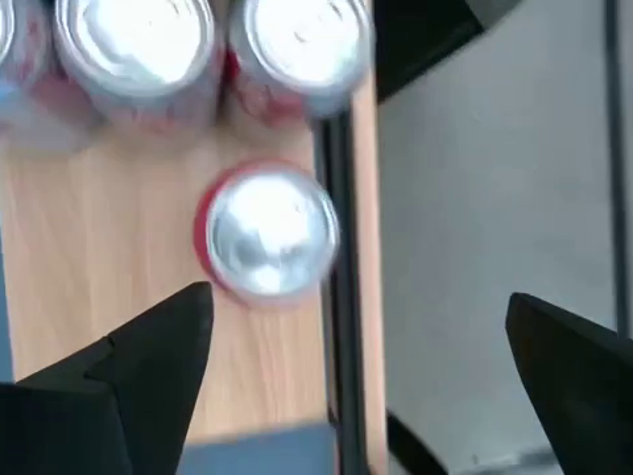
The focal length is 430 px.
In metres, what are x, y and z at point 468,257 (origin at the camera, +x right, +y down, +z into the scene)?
(0.436, 0.059, 1.215)

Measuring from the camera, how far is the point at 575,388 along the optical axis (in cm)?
8.0

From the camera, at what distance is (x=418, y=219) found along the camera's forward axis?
1175 mm

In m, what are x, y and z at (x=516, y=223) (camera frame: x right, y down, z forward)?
(0.597, -0.041, 1.264)

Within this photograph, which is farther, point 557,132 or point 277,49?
point 557,132

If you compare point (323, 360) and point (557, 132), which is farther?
point (557, 132)

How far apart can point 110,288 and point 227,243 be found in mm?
150

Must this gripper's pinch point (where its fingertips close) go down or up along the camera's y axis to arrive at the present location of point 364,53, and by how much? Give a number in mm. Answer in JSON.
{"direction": "up", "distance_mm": 97}

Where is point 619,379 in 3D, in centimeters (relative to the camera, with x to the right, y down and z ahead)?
(5.0, 2.4, 7.0)

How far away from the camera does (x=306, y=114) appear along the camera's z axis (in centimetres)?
19.3

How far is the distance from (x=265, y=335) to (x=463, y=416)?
1099 millimetres

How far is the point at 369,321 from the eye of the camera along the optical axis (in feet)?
1.110

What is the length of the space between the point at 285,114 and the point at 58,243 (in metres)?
0.176

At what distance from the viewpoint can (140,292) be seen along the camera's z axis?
0.282 m

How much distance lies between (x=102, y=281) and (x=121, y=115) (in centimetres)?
13.8

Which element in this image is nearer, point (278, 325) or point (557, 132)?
point (278, 325)

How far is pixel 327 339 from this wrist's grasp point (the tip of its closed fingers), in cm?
21.7

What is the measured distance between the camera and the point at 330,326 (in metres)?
0.322

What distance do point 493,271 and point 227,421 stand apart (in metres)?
1.110

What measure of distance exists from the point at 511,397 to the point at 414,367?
332 mm

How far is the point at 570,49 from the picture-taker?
4.388ft

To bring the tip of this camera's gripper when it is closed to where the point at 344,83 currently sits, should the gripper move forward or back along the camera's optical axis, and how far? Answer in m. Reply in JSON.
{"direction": "forward", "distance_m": 0.070}

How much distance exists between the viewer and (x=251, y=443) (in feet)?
1.010

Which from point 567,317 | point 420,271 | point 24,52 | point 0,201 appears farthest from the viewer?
point 420,271

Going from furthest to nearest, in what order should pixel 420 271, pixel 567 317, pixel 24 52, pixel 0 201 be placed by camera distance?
pixel 420 271, pixel 0 201, pixel 24 52, pixel 567 317

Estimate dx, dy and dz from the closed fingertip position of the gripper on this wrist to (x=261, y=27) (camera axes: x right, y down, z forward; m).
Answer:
(-0.034, -0.102, 0.059)

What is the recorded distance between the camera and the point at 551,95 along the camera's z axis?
1.313 metres
